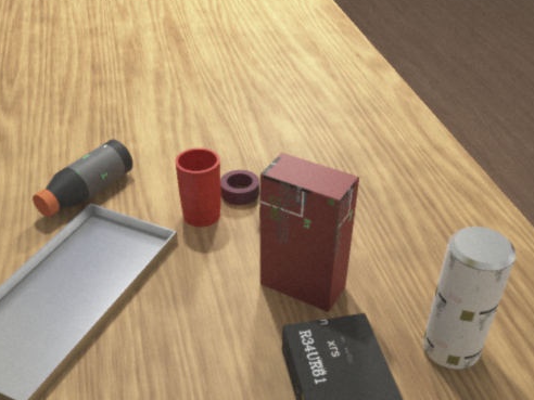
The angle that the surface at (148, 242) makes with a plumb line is 90 degrees.
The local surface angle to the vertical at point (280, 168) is 90 degrees.
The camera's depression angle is 38 degrees.
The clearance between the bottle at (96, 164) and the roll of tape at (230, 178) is 11.7cm.
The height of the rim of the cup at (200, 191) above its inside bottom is 7.4cm.
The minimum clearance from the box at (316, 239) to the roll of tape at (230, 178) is 10.8cm.
